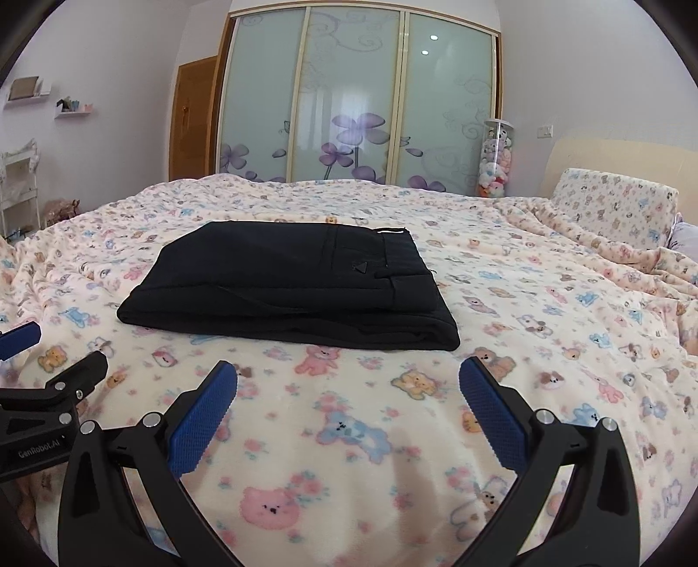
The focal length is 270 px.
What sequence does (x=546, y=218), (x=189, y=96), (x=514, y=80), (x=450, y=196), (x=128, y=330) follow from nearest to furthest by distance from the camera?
(x=128, y=330), (x=546, y=218), (x=450, y=196), (x=514, y=80), (x=189, y=96)

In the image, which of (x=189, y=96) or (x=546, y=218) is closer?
(x=546, y=218)

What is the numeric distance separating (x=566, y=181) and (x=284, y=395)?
4.238 ft

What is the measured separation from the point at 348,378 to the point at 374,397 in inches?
0.96

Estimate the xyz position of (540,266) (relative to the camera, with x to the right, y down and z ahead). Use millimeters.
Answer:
(370, -35, 432)

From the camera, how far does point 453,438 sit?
0.13 metres

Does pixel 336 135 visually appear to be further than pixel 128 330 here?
Yes

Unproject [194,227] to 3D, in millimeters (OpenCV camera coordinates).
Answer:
(-318, -115, 477)

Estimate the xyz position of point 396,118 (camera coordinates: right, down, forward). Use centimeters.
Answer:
(36.7, -131.9, 184.0)

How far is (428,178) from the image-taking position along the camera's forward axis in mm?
2029

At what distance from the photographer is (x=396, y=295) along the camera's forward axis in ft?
0.73

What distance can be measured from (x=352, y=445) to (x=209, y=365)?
0.11 m

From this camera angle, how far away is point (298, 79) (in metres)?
1.74

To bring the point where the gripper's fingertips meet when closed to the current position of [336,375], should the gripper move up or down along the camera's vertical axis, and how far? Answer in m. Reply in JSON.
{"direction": "down", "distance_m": 0.026}

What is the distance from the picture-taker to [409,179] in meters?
2.05

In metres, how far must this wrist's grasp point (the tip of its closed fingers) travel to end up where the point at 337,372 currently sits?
0.06

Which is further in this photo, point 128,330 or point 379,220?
point 379,220

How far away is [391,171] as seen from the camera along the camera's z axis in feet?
6.67

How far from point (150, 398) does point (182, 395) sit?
0.295ft

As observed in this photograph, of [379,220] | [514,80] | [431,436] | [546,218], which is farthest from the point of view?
[514,80]

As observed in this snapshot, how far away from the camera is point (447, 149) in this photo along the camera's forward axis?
190.7 cm

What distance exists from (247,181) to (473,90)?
1977mm

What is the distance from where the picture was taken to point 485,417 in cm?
8.1

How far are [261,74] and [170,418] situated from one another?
2.58 m

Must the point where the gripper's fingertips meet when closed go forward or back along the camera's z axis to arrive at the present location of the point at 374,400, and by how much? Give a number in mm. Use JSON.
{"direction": "forward", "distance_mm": 28}

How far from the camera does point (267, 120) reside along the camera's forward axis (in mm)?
1909

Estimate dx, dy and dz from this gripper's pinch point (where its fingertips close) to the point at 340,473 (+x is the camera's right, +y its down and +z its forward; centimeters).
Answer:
(-0.6, 5.4, -2.3)
